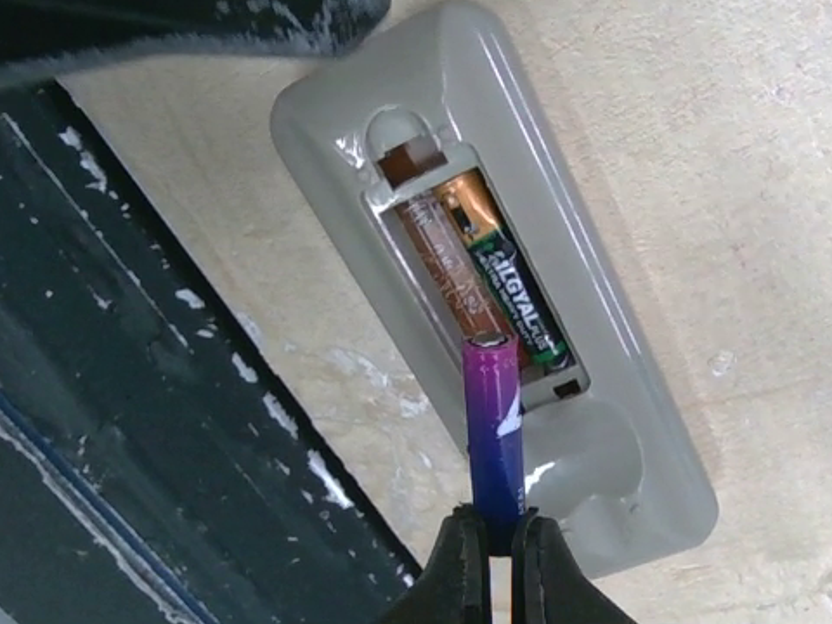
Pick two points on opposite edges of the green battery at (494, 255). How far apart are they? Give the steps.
True span: about 4.3 cm
Edges: (454, 179), (554, 369)
Apparent span = sqrt((554 - 454)^2 + (369 - 179)^2) = 215 px
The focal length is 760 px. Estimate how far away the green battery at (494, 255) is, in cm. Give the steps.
Distance from the camera = focal length * true span / apparent span = 760 * 4.3 / 215 = 15.2 cm
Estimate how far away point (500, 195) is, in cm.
14.1
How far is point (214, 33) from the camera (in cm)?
8.7
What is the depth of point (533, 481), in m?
0.17
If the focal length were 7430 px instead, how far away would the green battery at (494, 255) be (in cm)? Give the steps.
Distance from the camera = focal length * true span / apparent span = 7430 * 4.3 / 215 = 148.6 cm
